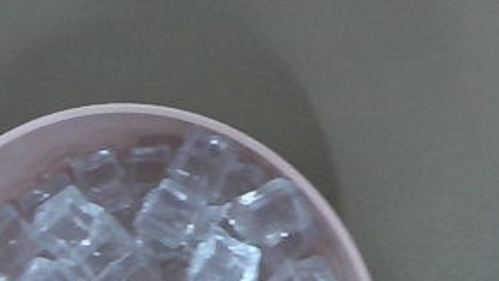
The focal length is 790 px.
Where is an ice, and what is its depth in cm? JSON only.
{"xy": [268, 213], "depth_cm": 34.6}
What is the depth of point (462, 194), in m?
0.401
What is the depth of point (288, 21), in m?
0.408
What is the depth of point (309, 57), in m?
0.407
